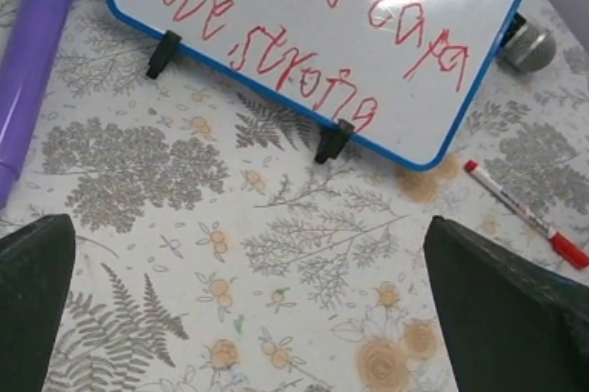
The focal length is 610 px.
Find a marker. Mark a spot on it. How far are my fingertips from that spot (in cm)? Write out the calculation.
Where the fingertips would meet: pixel (249, 232), depth: about 14.9 cm
Marker: pixel (566, 249), depth: about 53.9 cm
Ahead = object depth - fingertip depth = 53.9 - 14.9 = 39.0 cm
Right of the fingertips: about 28.1 cm
Down from the fingertips: about 6.3 cm
Straight-line distance = sqrt(ahead^2 + right^2 + down^2) = sqrt(39.0^2 + 28.1^2 + 6.3^2) = 48.5 cm
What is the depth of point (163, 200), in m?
0.420
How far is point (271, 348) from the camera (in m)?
0.394
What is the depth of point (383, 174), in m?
0.510
